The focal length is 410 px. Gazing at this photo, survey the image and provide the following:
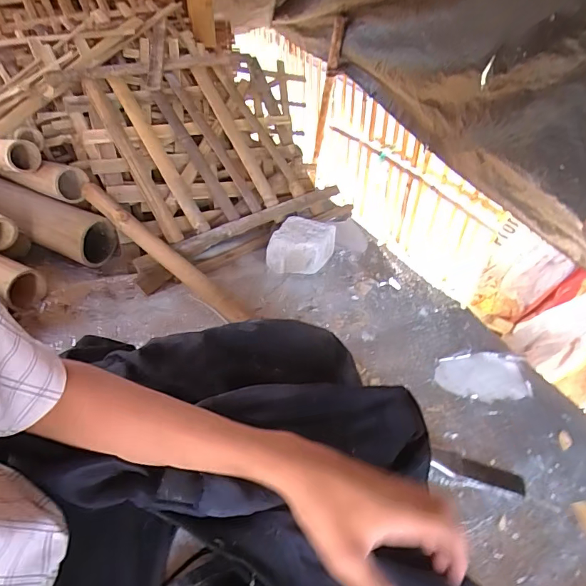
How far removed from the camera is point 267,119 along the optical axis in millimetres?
1129

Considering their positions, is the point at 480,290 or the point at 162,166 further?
the point at 480,290

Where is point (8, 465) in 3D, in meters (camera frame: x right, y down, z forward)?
(-0.255, 0.155, 0.371)

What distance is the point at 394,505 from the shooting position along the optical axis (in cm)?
34.0

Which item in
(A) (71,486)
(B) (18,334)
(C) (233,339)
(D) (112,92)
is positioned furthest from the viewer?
(D) (112,92)

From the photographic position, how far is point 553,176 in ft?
3.402

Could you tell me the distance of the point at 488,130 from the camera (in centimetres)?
126.8

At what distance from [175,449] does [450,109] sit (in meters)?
1.444

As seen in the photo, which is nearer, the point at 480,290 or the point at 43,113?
the point at 43,113

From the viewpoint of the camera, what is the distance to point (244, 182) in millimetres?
1042

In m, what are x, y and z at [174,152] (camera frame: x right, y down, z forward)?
(-0.287, -0.339, 1.003)

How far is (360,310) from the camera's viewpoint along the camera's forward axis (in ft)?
2.754

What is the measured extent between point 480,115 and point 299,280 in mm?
862

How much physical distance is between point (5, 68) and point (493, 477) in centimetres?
134.4

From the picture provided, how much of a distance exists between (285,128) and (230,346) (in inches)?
30.80

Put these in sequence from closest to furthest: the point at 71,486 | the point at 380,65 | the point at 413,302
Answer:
the point at 71,486 → the point at 413,302 → the point at 380,65

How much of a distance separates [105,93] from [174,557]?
966 millimetres

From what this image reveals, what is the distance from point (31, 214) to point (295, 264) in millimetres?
540

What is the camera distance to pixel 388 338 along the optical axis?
787 millimetres

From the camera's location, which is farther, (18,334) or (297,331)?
(297,331)

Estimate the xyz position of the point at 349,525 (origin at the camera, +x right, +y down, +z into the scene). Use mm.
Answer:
(44, 182, 325)

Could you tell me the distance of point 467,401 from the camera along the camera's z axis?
68.9 cm

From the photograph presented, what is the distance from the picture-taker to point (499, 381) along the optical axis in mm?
719
